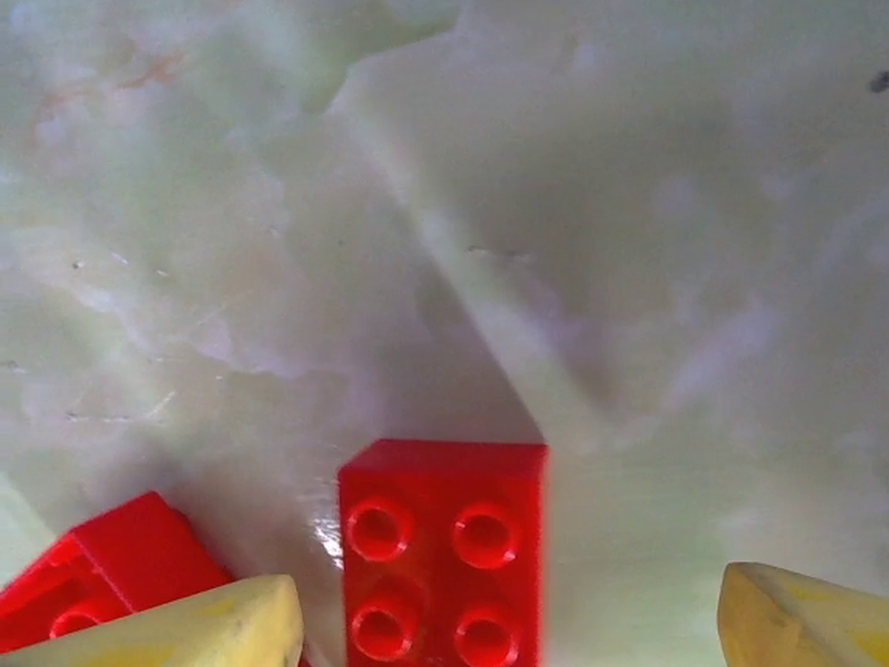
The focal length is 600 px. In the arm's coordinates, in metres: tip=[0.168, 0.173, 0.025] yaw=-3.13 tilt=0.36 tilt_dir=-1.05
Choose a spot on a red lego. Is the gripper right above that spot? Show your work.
Red lego: pixel (440, 518)
Where the gripper would land: (509, 599)
Gap right in the picture ≈ -0.009 m
Gap up in the picture ≈ 0.013 m
Picture right, in the arm's axes = (cos(yaw), sin(yaw)) = (cos(-3.13), sin(-3.13)) = (-1.000, -0.012)
Picture up, in the arm's axes = (-sin(yaw), cos(yaw)) = (0.012, -1.000)
Move = gap right × picture right + gap up × picture up = -0.009 × (-1.000, -0.012) + 0.013 × (0.012, -1.000) = (0.009, -0.013) m
Target = tip + move = (0.168, 0.173) + (0.009, -0.013) = (0.177, 0.160) m
Distance to move = √(0.009² + (-0.013)²) = 0.016 m
Lined up (within 0.02 m)? 0.016 < 0.02, so yes
